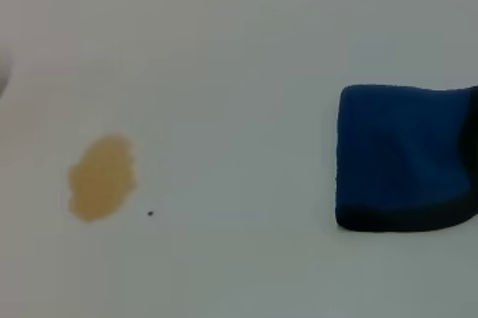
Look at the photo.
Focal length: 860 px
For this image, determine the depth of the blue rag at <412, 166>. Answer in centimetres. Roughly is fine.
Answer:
59 cm
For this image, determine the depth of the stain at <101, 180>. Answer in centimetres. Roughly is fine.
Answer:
62 cm
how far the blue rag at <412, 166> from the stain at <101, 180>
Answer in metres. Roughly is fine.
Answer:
0.22 m
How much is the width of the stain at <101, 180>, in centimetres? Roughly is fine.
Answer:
5 cm
